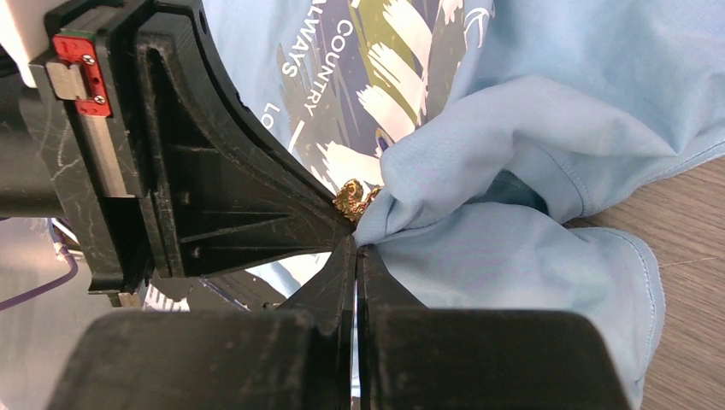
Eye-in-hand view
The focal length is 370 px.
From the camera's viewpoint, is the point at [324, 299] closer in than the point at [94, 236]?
yep
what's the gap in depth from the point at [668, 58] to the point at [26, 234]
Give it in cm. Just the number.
32.0
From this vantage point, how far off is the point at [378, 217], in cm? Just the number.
13.7
